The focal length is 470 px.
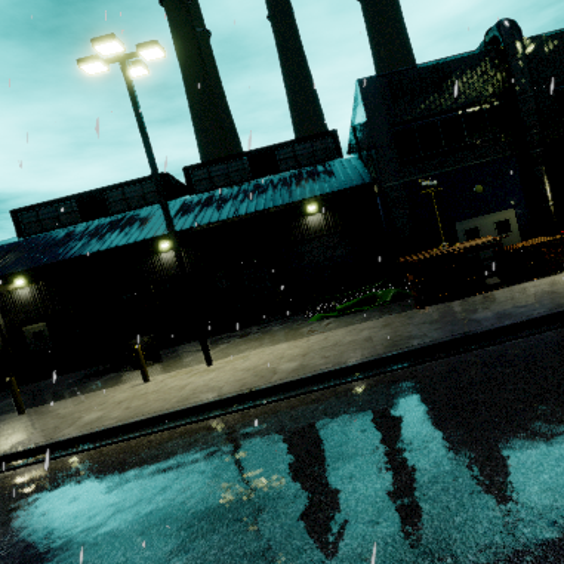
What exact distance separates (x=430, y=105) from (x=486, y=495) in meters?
20.8

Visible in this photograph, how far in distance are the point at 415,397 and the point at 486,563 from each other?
4.39m

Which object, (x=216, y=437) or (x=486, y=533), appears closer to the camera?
(x=486, y=533)

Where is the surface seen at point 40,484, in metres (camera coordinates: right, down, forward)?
(-4.35, 3.77, 9.49)

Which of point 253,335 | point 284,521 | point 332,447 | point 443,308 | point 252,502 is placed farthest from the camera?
point 253,335

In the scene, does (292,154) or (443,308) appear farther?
(292,154)

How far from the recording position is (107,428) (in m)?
11.2

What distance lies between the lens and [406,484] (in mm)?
5340

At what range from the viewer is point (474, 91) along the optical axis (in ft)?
70.6

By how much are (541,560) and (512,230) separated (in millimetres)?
21010

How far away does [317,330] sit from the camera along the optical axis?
17.6 meters

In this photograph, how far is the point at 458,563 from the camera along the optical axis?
3838 millimetres

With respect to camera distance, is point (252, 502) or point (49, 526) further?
point (49, 526)

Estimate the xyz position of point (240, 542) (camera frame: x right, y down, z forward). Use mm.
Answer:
(-415, 2874, 5300)

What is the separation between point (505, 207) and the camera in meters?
21.7

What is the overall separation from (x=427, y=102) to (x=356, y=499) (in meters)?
20.7

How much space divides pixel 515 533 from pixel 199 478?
4873 mm

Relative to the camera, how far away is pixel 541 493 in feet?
14.3

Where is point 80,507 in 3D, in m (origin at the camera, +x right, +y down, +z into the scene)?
(-3.01, 3.47, 7.80)

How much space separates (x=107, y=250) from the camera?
25.3 m

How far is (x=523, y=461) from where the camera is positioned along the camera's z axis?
16.4 ft

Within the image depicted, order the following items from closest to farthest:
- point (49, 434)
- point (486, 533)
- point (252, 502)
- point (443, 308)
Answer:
point (486, 533), point (252, 502), point (49, 434), point (443, 308)

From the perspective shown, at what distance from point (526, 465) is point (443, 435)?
4.71 ft
